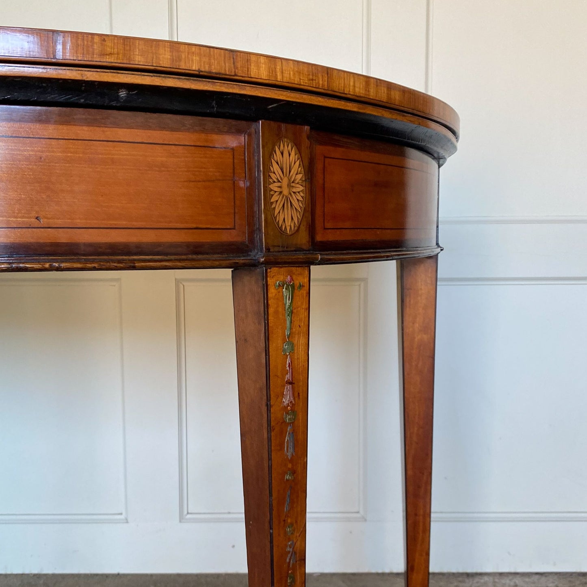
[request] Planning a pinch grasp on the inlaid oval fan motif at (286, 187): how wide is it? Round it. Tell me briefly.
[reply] The inlaid oval fan motif at (286, 187) is roughly 3 centimetres across.
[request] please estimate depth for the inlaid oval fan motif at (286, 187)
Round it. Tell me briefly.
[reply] The camera sees the inlaid oval fan motif at (286, 187) at a depth of 71 centimetres.
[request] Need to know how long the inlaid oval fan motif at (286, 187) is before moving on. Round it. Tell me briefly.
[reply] Judging from the image, the inlaid oval fan motif at (286, 187) is about 8 centimetres long.
